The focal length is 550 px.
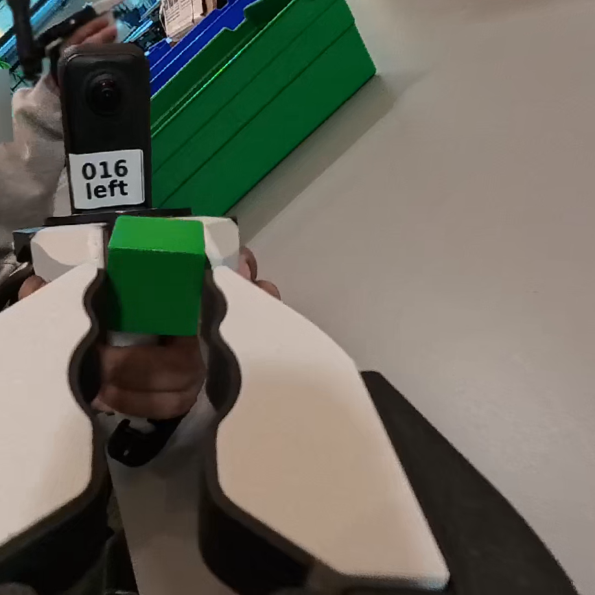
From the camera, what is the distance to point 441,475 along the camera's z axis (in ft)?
0.275

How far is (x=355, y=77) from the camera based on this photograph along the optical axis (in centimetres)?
53.3

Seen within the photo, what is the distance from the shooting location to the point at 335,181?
0.436 metres

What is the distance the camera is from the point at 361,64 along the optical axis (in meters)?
0.532

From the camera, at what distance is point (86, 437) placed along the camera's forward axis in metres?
0.076
